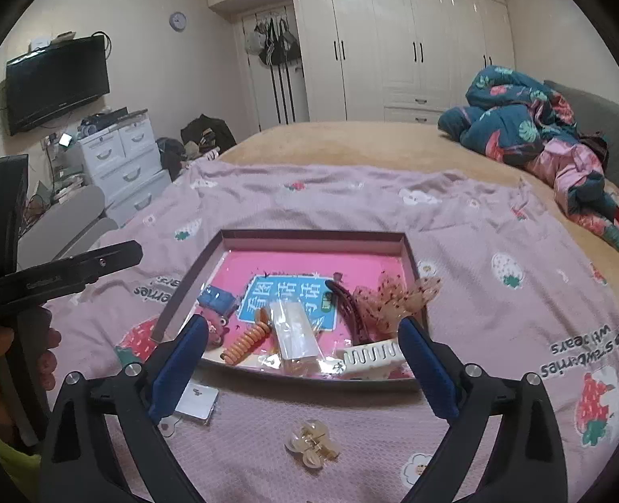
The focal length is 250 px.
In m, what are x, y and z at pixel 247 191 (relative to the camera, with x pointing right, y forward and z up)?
(-0.152, 0.580, 0.147)

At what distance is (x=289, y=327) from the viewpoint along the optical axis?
0.239 meters

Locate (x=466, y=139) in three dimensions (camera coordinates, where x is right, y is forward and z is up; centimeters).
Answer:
(75.4, 91.3, 53.5)

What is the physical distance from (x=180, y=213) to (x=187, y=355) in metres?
0.522

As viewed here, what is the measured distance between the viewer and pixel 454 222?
41.0 cm

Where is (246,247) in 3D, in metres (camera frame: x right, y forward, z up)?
(-0.106, 0.405, 0.006)

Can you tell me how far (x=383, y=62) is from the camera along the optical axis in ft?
5.988

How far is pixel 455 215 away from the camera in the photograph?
16.75 inches

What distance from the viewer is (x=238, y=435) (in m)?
0.176

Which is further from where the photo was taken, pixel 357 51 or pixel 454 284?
pixel 357 51

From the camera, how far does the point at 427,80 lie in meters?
1.818

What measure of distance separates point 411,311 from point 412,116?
2.560m

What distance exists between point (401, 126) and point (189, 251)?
1.438 meters

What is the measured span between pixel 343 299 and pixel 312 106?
2567 mm

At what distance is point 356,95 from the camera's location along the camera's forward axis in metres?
2.127

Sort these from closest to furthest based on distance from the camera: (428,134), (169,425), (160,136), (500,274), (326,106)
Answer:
(169,425)
(500,274)
(428,134)
(160,136)
(326,106)

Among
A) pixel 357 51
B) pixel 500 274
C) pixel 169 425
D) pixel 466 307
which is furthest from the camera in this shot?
pixel 357 51

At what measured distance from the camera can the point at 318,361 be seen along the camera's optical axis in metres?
0.242

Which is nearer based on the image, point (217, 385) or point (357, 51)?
point (217, 385)

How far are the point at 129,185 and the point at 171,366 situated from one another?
1519mm

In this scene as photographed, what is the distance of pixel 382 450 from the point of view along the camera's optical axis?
0.156 m

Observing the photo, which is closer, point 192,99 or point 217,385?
point 217,385

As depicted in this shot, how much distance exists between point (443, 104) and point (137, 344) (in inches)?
111.95
